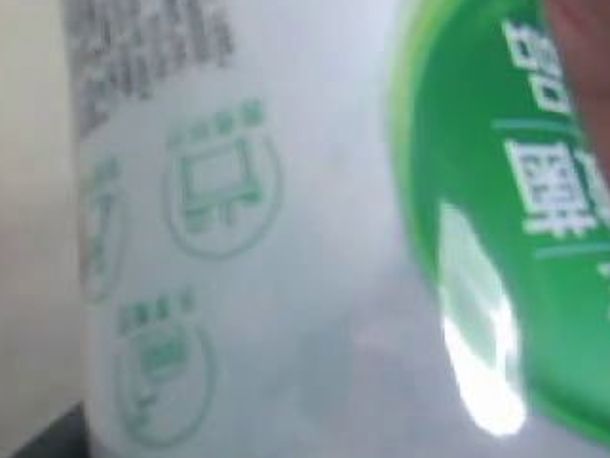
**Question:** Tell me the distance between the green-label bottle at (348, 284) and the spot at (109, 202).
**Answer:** 2.6 cm

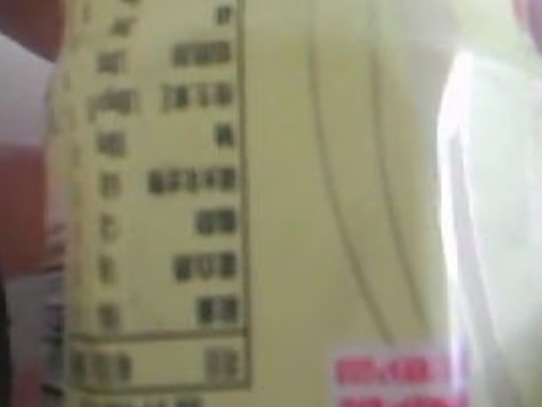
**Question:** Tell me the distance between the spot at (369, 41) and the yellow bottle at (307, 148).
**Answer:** 1.0 cm

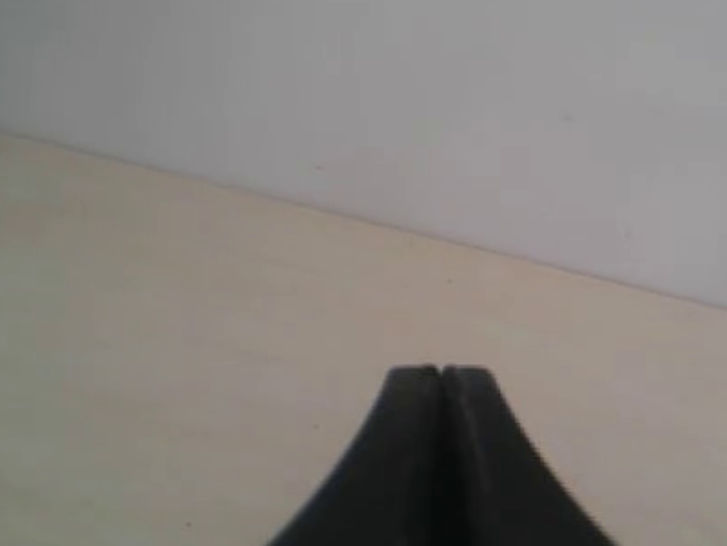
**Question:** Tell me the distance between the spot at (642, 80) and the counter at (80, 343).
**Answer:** 41.8 cm

